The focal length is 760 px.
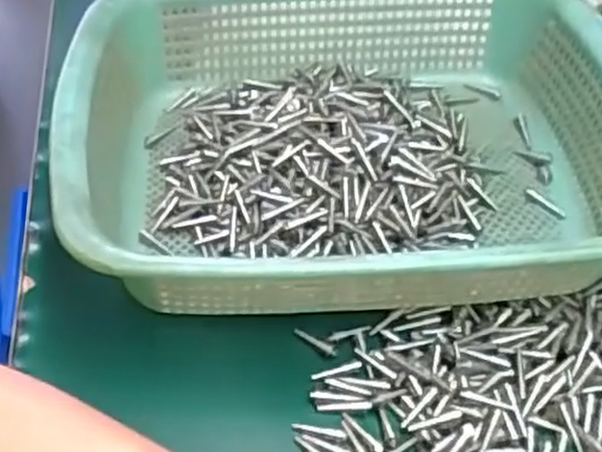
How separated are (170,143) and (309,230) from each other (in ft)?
0.363

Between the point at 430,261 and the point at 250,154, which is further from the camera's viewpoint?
the point at 250,154

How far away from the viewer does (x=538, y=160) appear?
1.466 ft

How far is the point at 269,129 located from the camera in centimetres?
43.0

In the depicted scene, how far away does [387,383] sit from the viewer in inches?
14.47

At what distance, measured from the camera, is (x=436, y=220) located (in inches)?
16.08

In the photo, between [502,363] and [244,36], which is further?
[244,36]

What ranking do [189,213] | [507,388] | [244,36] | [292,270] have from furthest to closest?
[244,36], [189,213], [507,388], [292,270]

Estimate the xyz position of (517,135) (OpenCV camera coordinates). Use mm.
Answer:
(129, -55, 460)

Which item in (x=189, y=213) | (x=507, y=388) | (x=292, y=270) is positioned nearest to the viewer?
(x=292, y=270)

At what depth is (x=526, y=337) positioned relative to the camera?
0.382 meters

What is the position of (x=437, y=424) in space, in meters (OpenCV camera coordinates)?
(0.060, 0.088, 0.355)

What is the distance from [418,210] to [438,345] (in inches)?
2.81

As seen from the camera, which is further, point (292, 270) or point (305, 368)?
point (305, 368)

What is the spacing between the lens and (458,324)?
1.283ft

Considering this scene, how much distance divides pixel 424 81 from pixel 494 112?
1.95 inches

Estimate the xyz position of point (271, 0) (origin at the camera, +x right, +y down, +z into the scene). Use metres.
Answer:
(-0.018, -0.136, 0.444)

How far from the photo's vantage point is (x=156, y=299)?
1.197ft

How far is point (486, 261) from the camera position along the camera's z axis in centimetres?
32.5

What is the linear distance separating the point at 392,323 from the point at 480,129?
0.481 feet

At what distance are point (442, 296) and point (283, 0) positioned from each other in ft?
0.654

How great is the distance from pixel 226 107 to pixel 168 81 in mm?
42

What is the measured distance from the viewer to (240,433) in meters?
0.357
